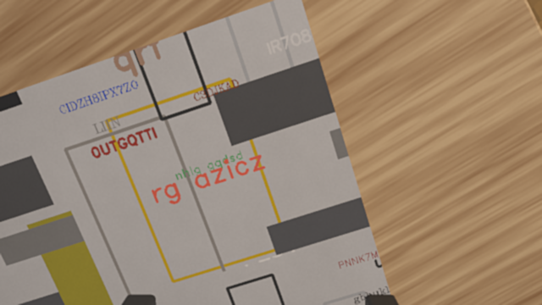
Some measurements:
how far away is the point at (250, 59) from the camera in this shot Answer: ~13.5 cm
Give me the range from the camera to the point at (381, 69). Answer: ~14.8 cm
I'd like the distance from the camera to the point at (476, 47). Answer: ~14.6 cm
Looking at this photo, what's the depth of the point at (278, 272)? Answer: ~15.0 cm
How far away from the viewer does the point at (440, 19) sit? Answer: ~14.4 cm
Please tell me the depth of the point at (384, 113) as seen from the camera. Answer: ~15.1 cm
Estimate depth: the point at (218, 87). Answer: ~13.7 cm
